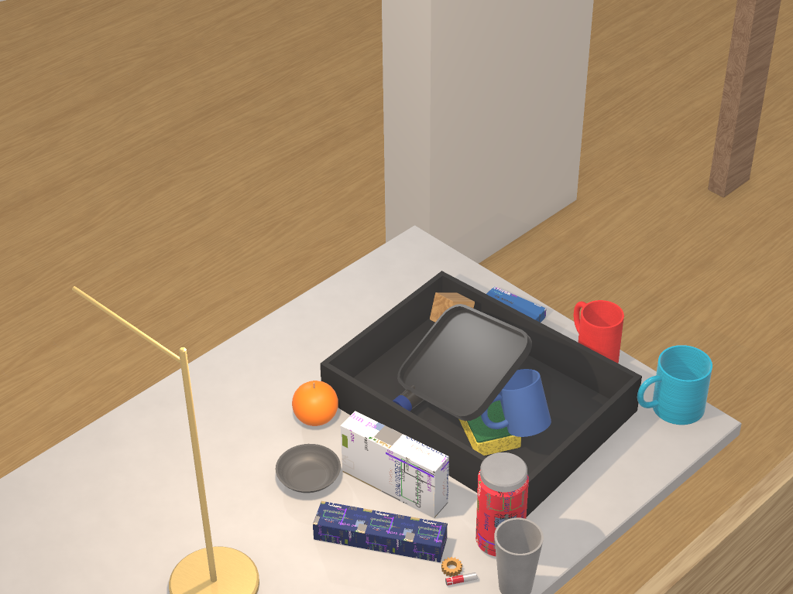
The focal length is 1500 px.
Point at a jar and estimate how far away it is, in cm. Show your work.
Position in the image: (499, 496)
Opposite edges: (477, 503), (527, 505)
Span in the image = sqrt((527 - 477)**2 + (505 - 503)**2) = 50 px
True span ~ 6.9 cm
Distance from the camera = focal length * true span / span in the image = 1500 * 6.9 / 50 = 207.0 cm
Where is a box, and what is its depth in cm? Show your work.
Position in the image: (395, 464)
Opposite edges: (341, 437), (448, 490)
Span in the image = sqrt((448 - 341)**2 + (490 - 437)**2) = 119 px
True span ~ 17.7 cm
Distance from the camera = focal length * true span / span in the image = 1500 * 17.7 / 119 = 223.1 cm
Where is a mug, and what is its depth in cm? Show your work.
Position in the image: (679, 385)
Opposite edges: (660, 418), (702, 351)
Span in the image = sqrt((702 - 660)**2 + (418 - 351)**2) = 79 px
True span ~ 12.3 cm
Distance from the camera = focal length * true span / span in the image = 1500 * 12.3 / 79 = 233.5 cm
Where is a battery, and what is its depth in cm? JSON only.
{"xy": [461, 578], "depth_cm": 209.5}
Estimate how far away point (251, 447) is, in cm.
230.6
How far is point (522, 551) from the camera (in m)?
2.081
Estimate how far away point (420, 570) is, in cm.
211.9
